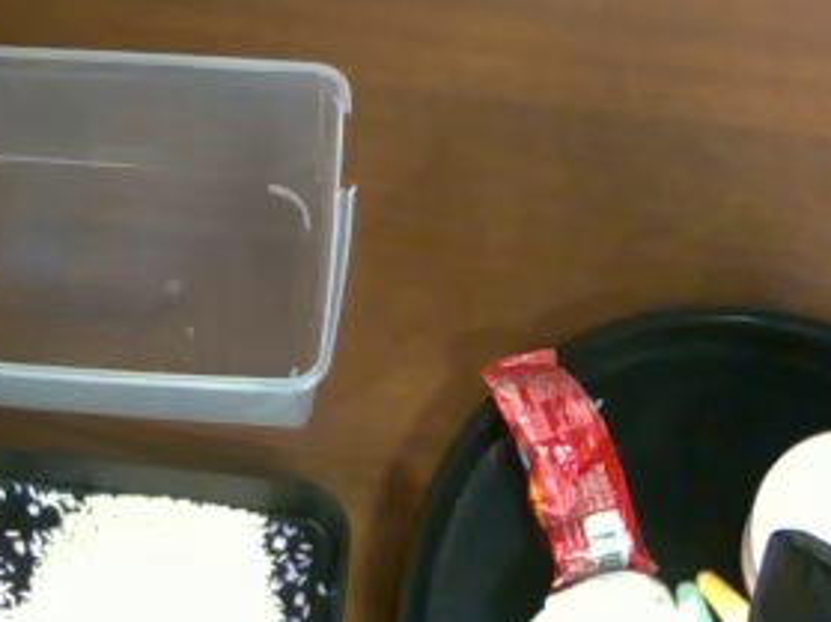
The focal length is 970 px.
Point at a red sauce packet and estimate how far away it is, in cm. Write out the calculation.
Location: (576, 480)
Endpoints: (529, 353), (603, 570)
Size in the image = sqrt((603 - 529)**2 + (570 - 353)**2) = 229 px
Physical size ~ 11.3 cm
Distance = focal length * physical size / size in the image = 970 * 11.3 / 229 = 47.9 cm
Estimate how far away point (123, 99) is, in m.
0.553
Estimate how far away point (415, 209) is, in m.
0.594
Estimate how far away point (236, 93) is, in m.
0.540
